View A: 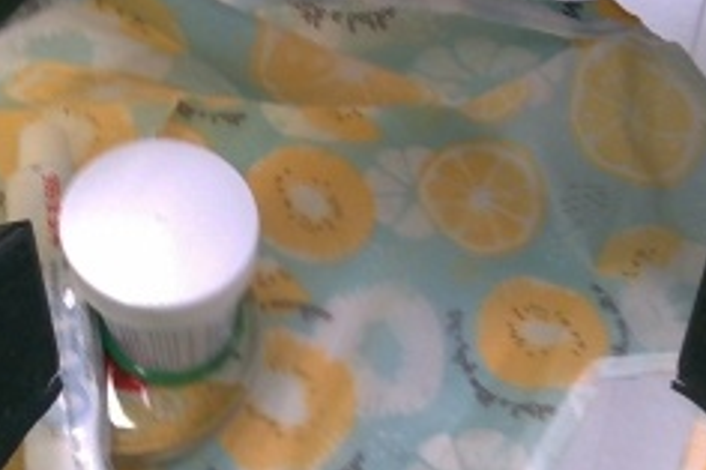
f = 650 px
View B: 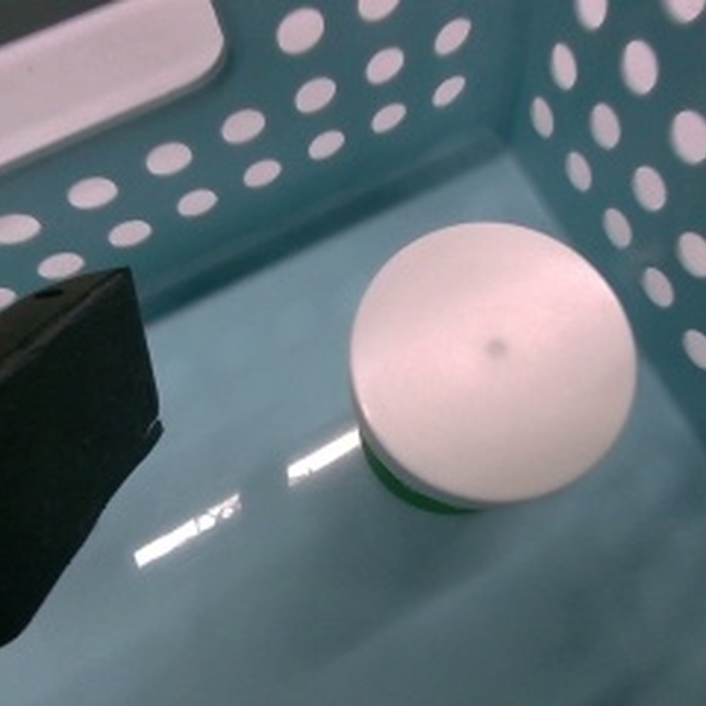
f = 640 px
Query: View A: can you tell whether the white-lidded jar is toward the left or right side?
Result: left
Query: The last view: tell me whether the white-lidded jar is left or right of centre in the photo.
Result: right
